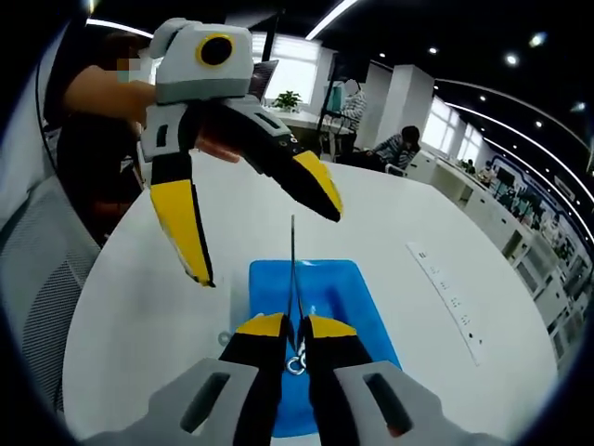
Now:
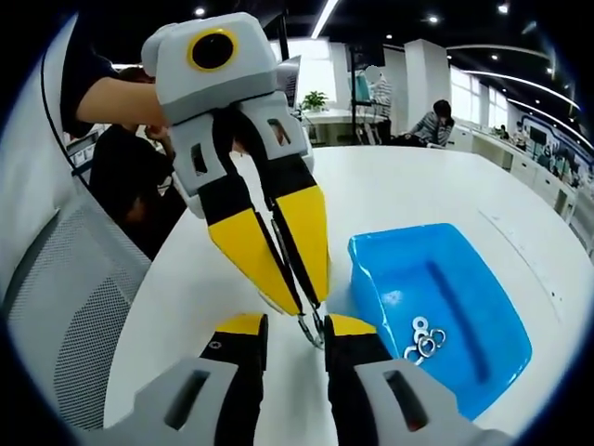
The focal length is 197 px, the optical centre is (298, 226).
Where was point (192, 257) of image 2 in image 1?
[134, 251]
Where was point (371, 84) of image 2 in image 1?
[348, 96]
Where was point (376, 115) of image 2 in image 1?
[342, 127]
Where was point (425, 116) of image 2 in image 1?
[392, 137]
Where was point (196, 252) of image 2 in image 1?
[137, 246]
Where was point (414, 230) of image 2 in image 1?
[312, 263]
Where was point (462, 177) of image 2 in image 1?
[402, 208]
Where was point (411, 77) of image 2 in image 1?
[391, 97]
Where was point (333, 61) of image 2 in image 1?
[318, 66]
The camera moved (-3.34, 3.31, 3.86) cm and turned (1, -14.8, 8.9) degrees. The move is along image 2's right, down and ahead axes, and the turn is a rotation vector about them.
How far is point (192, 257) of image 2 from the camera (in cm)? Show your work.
Match in image 1: (134, 251)
Lens distortion: too large to triangulate
Estimated depth ≈ 23.6 cm
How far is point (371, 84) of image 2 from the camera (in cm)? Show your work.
Match in image 1: (348, 96)
Lens distortion: too large to triangulate
Estimated depth ≈ 133.7 cm
